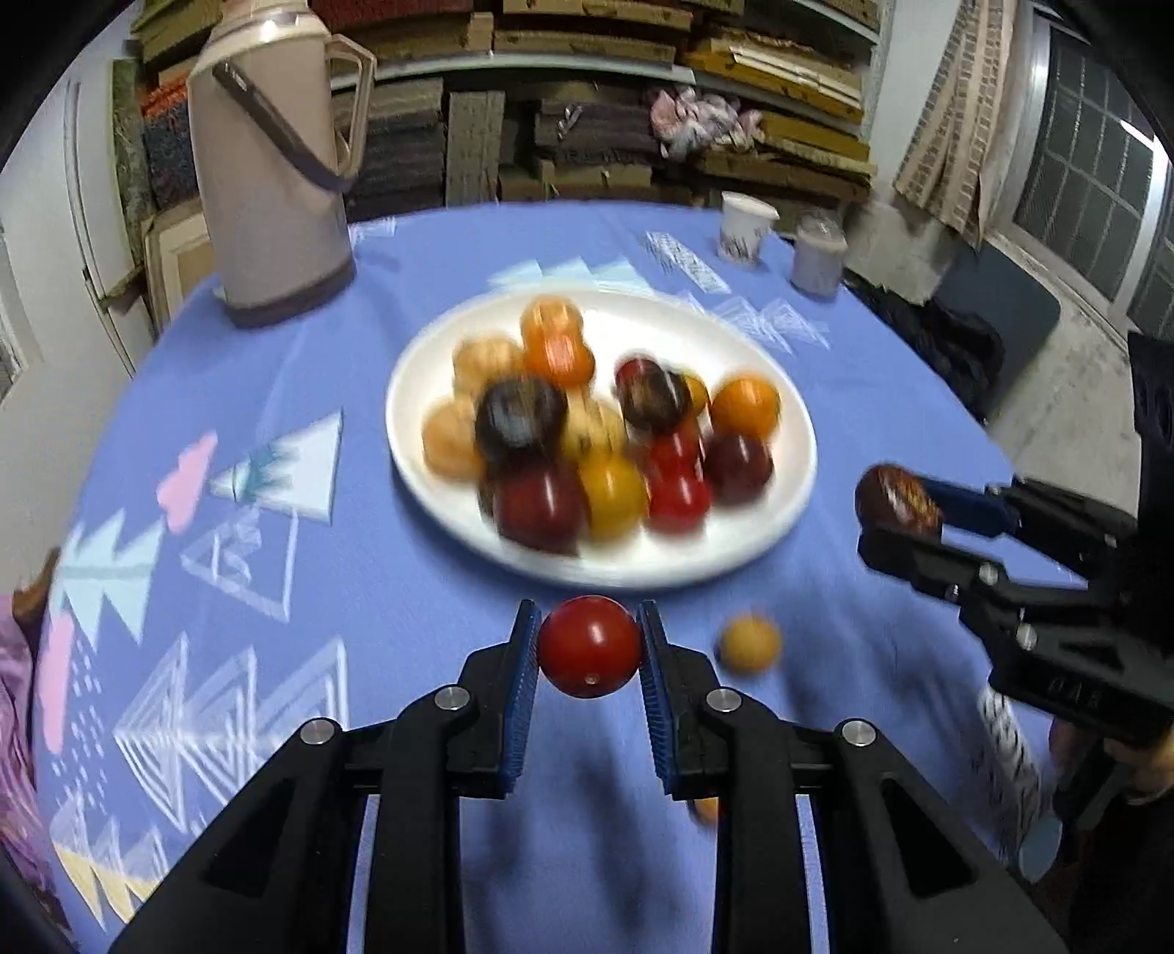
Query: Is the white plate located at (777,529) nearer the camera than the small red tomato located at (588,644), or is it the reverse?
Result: small red tomato
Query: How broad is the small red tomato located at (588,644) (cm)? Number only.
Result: 2.6
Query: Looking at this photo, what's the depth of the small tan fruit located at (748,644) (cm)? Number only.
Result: 18.1
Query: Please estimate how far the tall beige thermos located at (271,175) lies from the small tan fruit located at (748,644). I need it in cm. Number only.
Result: 49.2
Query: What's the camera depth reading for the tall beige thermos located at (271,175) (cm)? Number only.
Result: 24.0
